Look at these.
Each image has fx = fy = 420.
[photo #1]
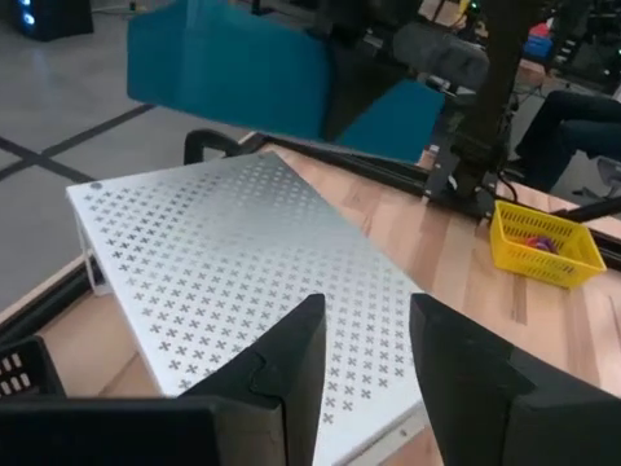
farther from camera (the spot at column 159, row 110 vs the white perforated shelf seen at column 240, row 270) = The spot at column 159, row 110.
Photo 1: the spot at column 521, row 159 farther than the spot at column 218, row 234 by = 1.89 m.
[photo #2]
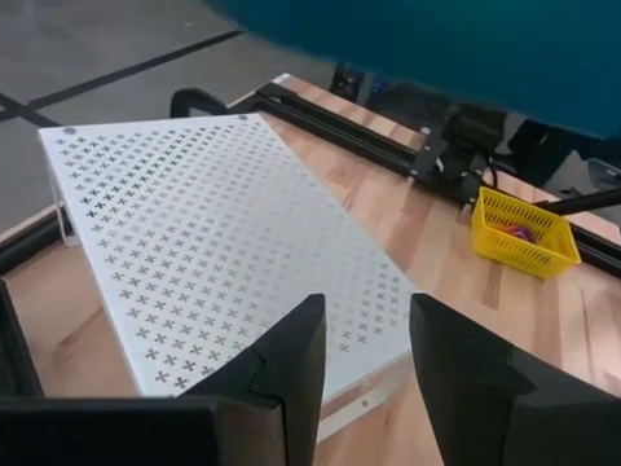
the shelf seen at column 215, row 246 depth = 0.33 m.
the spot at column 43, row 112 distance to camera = 2.02 m.
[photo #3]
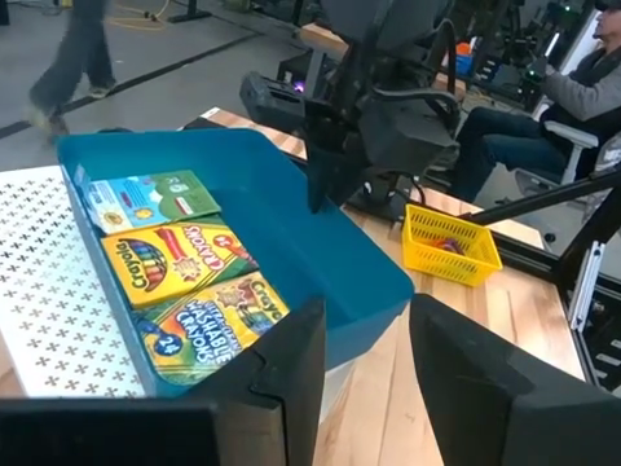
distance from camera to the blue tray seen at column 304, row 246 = 0.39 m.
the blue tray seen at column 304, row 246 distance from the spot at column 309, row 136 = 0.11 m.
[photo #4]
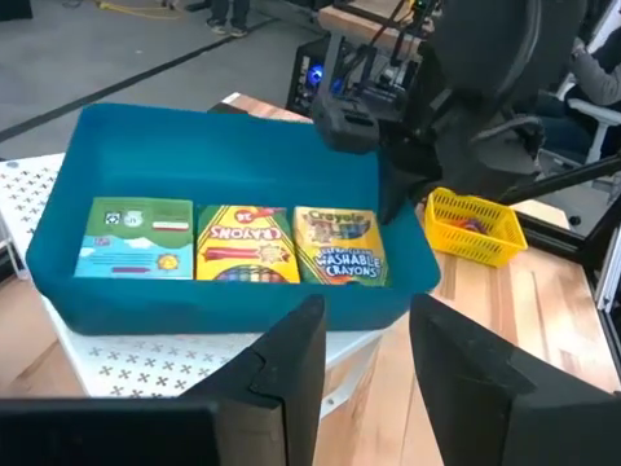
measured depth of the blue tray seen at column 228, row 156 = 0.35 m.
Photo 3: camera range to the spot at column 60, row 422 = 0.04 m.
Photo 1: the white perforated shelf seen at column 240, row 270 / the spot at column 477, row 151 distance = 0.47 m.
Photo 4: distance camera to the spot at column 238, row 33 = 4.02 m.
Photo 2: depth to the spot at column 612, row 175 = 1.95 m.
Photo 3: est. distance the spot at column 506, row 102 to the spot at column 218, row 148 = 2.27 m.
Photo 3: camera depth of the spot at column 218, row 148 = 0.42 m.
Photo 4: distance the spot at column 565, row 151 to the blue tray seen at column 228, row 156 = 2.16 m.
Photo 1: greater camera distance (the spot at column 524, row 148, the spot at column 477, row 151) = The spot at column 524, row 148.
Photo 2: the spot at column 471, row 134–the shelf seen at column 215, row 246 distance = 0.49 m.
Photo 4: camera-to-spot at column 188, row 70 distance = 3.11 m.
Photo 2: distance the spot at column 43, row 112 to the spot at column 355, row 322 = 2.24 m.
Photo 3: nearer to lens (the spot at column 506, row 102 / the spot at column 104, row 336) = The spot at column 104, row 336.
